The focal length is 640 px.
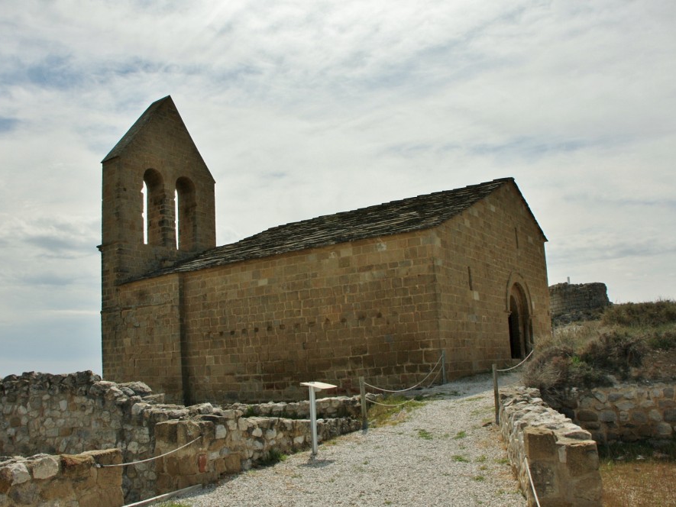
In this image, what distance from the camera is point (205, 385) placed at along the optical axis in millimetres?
17513

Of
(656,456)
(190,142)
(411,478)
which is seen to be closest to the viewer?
(411,478)

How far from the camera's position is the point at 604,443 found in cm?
917

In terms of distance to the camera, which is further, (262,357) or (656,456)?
(262,357)

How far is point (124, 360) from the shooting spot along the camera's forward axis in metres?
19.7

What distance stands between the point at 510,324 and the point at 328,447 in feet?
35.4

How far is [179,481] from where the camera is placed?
7311 millimetres

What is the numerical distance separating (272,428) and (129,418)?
2.53 metres

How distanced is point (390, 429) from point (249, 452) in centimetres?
281

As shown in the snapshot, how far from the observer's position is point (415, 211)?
1589 cm

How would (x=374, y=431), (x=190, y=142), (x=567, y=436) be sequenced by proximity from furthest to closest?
(x=190, y=142), (x=374, y=431), (x=567, y=436)

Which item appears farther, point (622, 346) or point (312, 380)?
point (312, 380)

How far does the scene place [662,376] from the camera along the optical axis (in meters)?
9.65

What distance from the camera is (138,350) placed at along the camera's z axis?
19332mm

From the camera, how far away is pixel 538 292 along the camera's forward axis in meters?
19.9

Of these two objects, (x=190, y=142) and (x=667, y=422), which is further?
(x=190, y=142)

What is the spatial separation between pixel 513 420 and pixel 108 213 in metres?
16.3

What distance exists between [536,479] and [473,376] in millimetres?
9070

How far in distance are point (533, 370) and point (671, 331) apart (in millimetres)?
2390

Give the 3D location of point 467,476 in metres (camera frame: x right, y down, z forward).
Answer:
(1.43, 2.47, 7.14)

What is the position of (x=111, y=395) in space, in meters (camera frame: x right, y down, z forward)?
(-3.58, 2.25, 10.00)

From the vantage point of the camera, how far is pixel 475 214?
53.0ft

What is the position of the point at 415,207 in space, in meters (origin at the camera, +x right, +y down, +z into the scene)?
(2.00, -1.19, 16.47)
